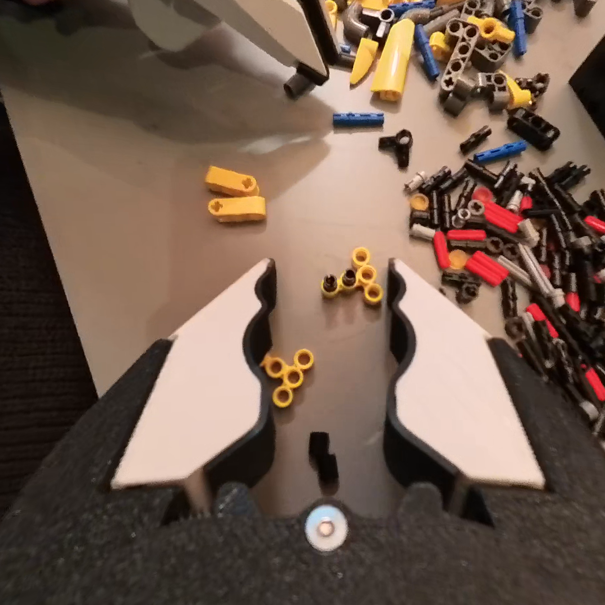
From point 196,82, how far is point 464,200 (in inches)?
5.49

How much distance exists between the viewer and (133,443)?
0.234 ft

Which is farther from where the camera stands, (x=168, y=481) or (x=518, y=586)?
(x=168, y=481)

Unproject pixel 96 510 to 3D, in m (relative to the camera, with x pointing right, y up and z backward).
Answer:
(-0.032, -0.033, -0.062)

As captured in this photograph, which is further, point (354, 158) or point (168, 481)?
point (354, 158)

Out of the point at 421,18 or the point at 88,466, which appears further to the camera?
the point at 421,18

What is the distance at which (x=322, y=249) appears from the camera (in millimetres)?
159

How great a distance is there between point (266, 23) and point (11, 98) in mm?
136

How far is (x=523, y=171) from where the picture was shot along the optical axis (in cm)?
15.9

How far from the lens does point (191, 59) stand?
0.603ft

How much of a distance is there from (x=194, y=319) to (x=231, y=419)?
0.038 metres

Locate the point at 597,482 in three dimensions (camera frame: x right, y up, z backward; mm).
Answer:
(51, -31, -58)

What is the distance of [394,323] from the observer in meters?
0.113

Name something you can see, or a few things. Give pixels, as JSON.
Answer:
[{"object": "small grey plastic pin", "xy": [296, 85]}]

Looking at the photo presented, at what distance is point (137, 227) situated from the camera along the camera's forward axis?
16.8cm

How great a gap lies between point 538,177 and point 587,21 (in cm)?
10.0

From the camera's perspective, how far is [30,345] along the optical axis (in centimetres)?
16.4

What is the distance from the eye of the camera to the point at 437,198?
0.507 ft
